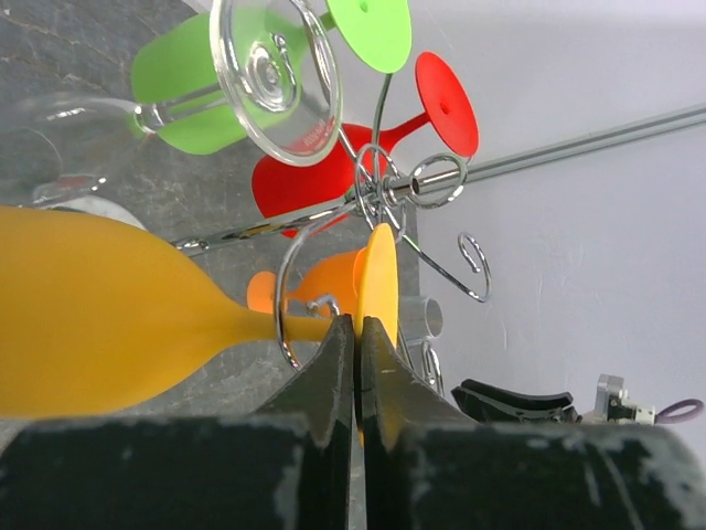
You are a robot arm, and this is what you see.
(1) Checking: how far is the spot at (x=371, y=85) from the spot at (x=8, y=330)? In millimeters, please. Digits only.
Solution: 742
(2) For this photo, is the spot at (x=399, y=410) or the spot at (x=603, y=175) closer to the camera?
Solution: spot at (x=399, y=410)
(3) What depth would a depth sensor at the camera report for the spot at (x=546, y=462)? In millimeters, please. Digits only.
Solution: 31
